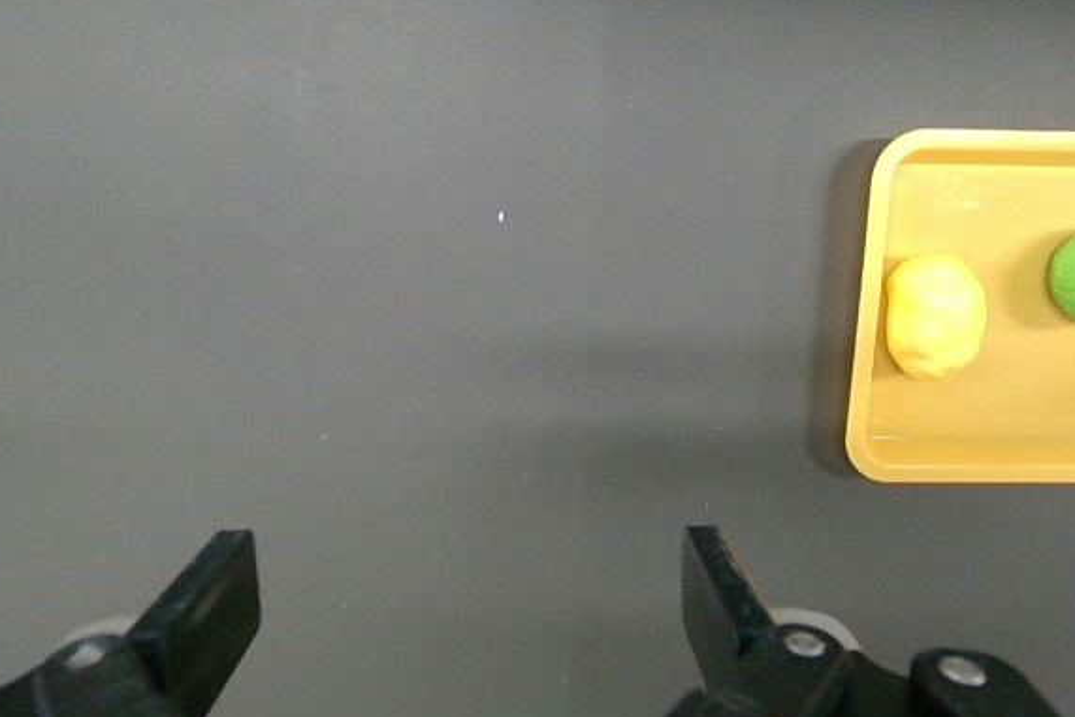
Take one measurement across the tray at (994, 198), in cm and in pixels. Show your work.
Physical span: about 26.5 cm
Edge pixels: (980, 132), (980, 480)
Span in pixels = 480 - 132 = 348 px
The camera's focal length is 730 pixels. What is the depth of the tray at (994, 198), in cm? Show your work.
Distance = focal length * physical span / span in pixels = 730 * 26.5 / 348 = 55.6 cm
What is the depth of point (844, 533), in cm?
59.3
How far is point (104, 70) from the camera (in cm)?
51.8
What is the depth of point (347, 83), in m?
0.523
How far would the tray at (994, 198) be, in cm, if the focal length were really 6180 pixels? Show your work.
Distance = focal length * physical span / span in pixels = 6180 * 26.5 / 348 = 470.6 cm
